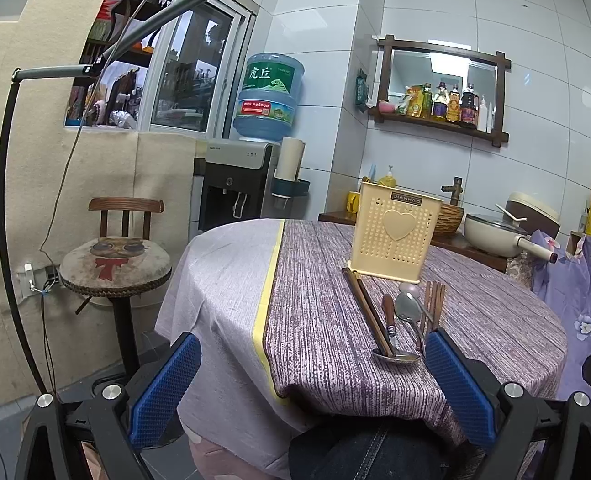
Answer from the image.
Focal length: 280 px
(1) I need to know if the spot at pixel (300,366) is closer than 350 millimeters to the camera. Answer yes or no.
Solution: yes
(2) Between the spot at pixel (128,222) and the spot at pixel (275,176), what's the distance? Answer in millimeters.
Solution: 567
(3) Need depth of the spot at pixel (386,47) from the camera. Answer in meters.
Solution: 1.281
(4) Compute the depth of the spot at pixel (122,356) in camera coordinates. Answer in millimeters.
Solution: 692
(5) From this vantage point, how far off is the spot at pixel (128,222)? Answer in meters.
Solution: 0.798
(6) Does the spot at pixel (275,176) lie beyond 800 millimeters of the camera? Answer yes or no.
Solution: yes
